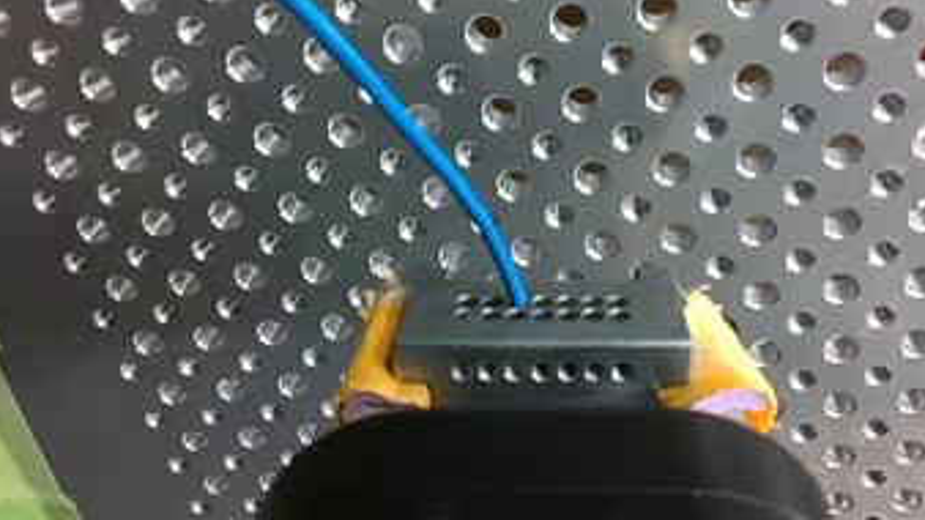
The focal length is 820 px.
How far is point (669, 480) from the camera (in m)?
0.078
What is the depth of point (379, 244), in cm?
22.5
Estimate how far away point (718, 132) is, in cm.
20.1
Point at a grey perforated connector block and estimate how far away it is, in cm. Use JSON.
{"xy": [584, 348], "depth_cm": 11.1}
